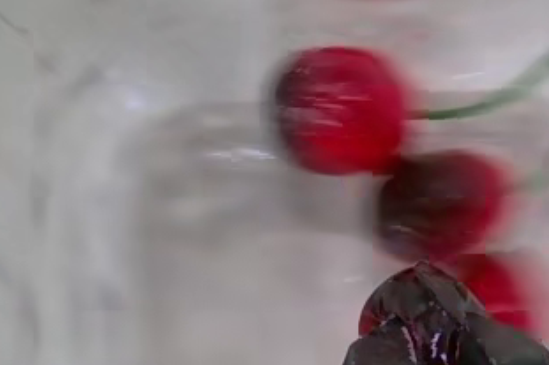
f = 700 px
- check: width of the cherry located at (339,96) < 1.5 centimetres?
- no
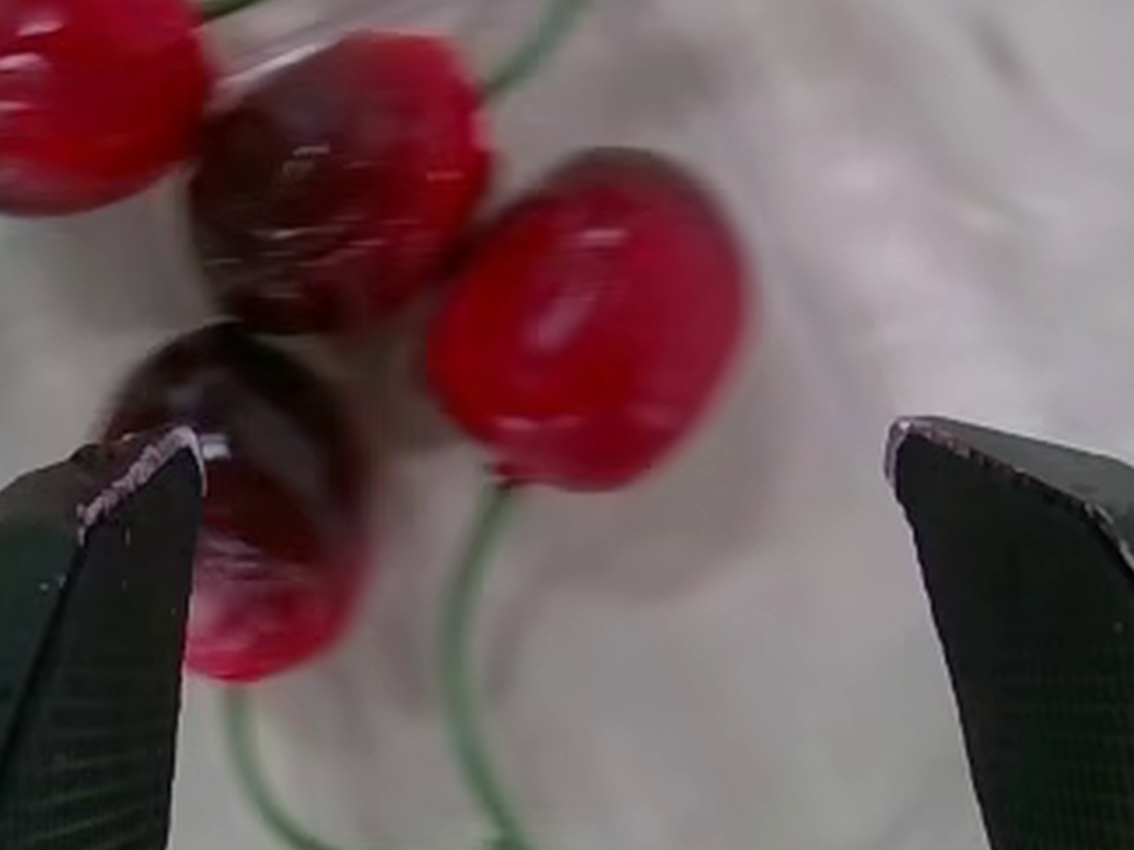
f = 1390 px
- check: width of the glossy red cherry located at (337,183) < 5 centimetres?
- yes
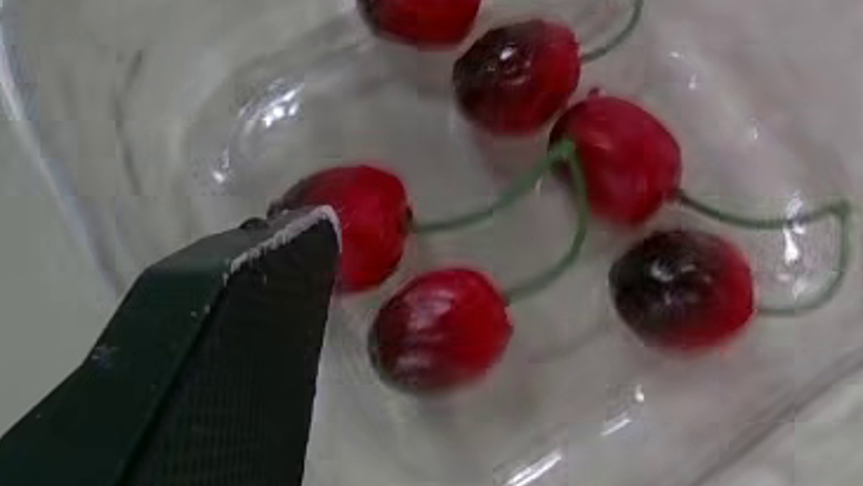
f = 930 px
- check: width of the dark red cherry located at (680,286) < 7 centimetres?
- yes
